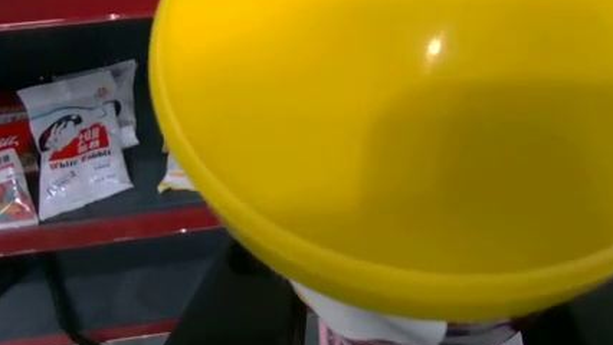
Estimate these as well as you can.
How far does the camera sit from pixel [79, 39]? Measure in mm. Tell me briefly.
807 mm.
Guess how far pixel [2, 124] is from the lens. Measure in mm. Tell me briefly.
787 mm, roughly.
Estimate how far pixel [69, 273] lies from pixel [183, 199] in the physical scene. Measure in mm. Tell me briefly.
Around 552 mm.
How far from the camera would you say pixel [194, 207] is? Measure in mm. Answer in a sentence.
The depth is 728 mm.
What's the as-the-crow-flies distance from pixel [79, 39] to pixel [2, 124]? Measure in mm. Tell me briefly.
Close to 174 mm.
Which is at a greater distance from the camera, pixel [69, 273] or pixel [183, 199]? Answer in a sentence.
Pixel [69, 273], it's more distant.
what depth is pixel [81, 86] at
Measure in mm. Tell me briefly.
Roughly 787 mm.
